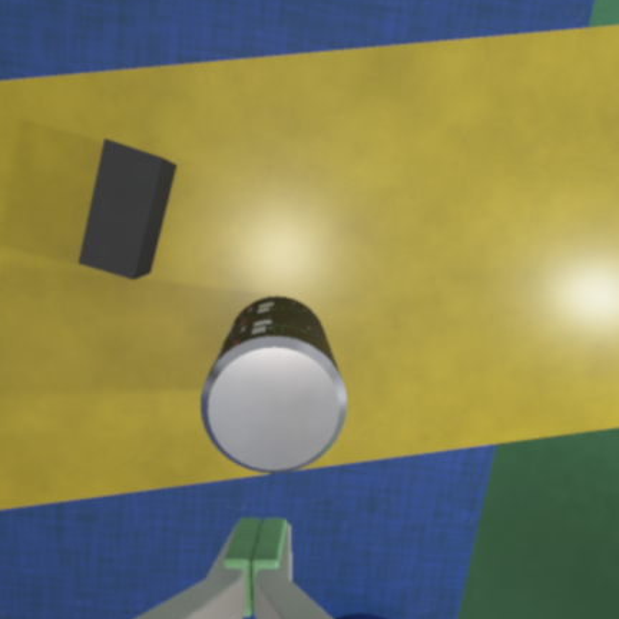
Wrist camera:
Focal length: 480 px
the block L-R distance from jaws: Left by 101 millimetres
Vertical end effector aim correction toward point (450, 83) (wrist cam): Up
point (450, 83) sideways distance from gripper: Right by 87 millimetres
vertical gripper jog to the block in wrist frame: Up by 88 millimetres
